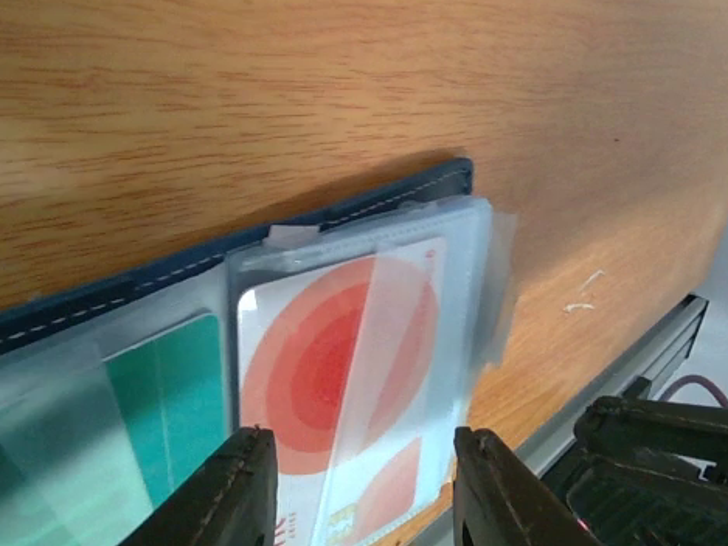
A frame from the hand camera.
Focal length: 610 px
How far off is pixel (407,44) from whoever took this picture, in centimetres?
13.2 cm.
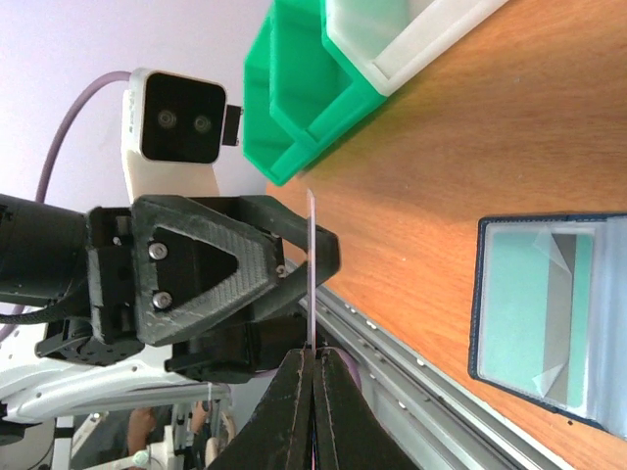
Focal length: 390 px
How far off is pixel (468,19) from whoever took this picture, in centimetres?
23.0 cm.
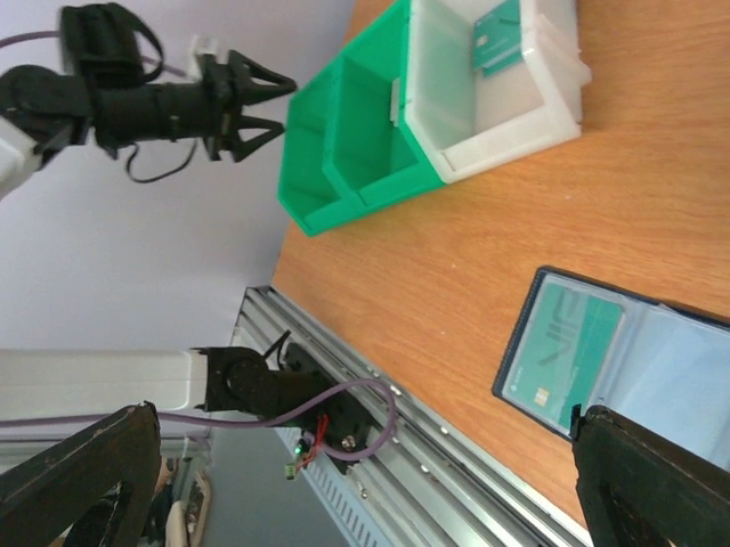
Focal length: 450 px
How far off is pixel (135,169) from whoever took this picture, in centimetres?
64.2 cm.
